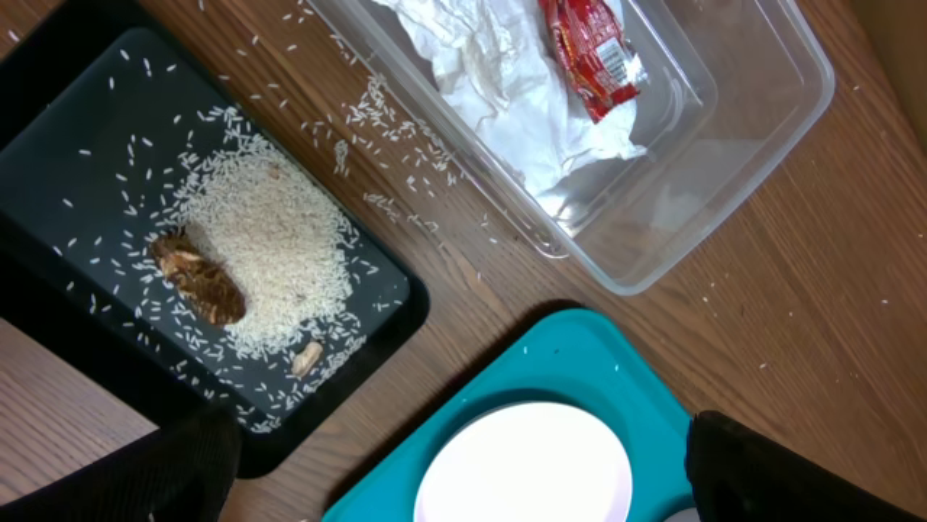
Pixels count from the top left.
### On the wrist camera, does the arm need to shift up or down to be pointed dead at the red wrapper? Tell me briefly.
Direction: up.

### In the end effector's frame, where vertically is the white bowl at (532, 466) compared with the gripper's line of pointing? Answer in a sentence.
That's 25.3 cm down, gripper frame.

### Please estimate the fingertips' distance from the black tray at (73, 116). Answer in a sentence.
I estimate 32.6 cm.

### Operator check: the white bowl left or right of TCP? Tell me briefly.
right

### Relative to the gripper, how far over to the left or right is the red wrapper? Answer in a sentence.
It's 8.7 cm to the right.

